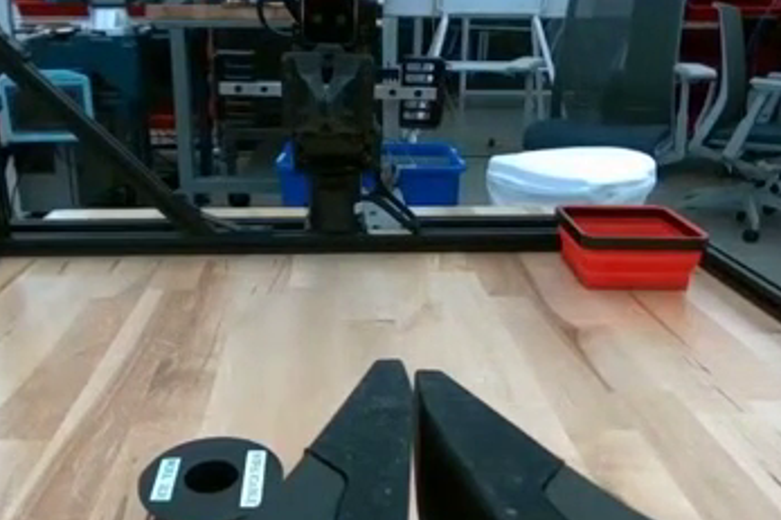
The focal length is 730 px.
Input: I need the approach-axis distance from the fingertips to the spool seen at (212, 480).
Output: 7.8 in
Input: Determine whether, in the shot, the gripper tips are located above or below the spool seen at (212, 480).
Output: Above
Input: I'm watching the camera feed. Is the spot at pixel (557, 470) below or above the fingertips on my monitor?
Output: Below
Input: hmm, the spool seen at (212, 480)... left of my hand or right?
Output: Left
